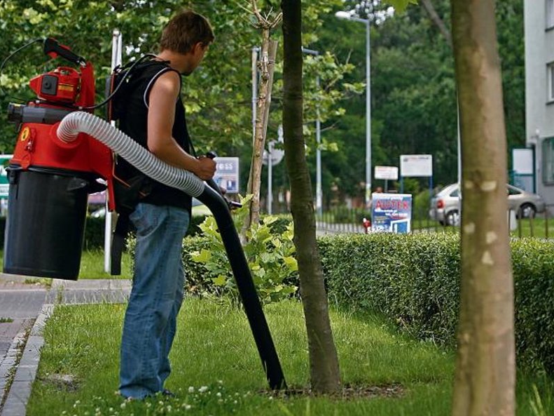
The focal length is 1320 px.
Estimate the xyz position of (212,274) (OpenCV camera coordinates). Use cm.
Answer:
(-61, 63, 1247)

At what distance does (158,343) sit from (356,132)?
70187 millimetres

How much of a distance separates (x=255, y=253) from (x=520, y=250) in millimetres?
4509

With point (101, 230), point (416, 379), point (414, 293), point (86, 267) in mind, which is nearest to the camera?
point (416, 379)

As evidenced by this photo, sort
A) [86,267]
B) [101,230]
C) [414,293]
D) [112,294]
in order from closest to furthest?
[414,293], [112,294], [86,267], [101,230]

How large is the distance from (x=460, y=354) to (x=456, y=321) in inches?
166

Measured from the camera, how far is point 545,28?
4960cm

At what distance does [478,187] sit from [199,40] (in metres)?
2.54

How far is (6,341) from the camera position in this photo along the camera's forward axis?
1108 centimetres

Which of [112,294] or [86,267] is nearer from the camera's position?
[112,294]

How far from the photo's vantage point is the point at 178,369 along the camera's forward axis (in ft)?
26.8

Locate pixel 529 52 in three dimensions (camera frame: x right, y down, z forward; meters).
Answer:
(9.93, -6.10, 51.60)

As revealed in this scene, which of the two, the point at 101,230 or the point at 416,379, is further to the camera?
the point at 101,230

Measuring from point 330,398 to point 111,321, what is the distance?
16.6 feet

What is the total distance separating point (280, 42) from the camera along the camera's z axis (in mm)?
24344

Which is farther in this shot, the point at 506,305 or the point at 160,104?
the point at 160,104

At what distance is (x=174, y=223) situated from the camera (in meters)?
6.54

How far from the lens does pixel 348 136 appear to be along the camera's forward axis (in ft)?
257

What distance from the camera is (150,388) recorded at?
6.57 metres

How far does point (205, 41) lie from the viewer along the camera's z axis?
21.8 feet

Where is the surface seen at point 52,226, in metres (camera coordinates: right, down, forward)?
(-1.11, 0.09, 6.50)

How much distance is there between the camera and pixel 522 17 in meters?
70.5

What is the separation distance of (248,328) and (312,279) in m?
3.59
